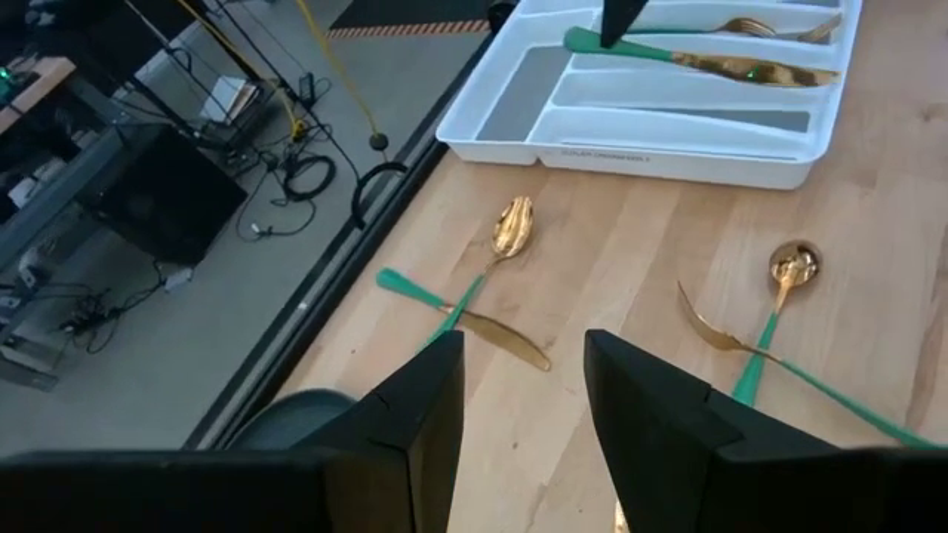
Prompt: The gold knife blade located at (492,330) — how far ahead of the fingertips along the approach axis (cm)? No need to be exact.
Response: 30 cm

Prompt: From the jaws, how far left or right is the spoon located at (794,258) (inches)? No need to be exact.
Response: Right by 9 in

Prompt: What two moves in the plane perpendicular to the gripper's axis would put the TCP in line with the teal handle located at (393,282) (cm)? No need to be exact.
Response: Left by 10 cm, down by 13 cm

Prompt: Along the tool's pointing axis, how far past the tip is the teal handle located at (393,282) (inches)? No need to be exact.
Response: 15 in

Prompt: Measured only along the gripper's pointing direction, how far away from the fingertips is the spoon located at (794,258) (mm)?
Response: 259 mm

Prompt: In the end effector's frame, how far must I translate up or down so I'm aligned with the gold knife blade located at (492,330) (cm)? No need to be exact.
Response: Down by 15 cm

